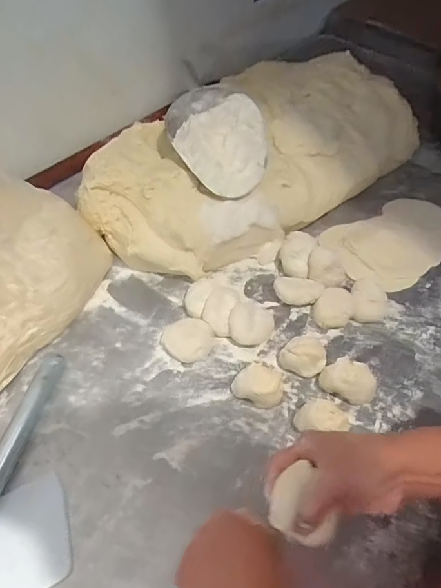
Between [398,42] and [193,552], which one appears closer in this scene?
[193,552]

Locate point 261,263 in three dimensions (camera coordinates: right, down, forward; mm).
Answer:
(66, -49, 686)

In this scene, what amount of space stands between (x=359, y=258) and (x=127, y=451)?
1.454 ft

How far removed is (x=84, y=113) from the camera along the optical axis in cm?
75.2

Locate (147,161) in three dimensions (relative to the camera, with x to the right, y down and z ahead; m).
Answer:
(-0.117, -0.213, 0.687)

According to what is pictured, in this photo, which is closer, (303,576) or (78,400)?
(303,576)

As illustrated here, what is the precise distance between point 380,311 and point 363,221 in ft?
0.63

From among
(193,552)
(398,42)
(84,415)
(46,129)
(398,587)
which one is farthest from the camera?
(398,42)

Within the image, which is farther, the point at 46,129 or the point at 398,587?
the point at 46,129

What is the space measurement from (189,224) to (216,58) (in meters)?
0.59

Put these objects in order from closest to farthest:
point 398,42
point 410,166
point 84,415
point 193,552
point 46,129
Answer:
point 193,552, point 84,415, point 46,129, point 410,166, point 398,42

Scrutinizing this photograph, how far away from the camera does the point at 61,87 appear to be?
719 mm

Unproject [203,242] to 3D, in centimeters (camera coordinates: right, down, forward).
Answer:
(-2.5, -7.5, 61.8)

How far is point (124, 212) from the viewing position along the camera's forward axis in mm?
632

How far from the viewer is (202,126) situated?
67.8 centimetres

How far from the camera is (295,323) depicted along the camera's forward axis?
0.62 meters

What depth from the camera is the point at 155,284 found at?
0.65 meters

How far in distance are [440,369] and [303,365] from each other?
196 mm

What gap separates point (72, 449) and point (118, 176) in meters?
0.39

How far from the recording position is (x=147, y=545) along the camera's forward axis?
0.44m

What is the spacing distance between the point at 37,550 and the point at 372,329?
491mm

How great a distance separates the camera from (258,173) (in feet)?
2.04

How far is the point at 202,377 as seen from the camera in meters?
0.55
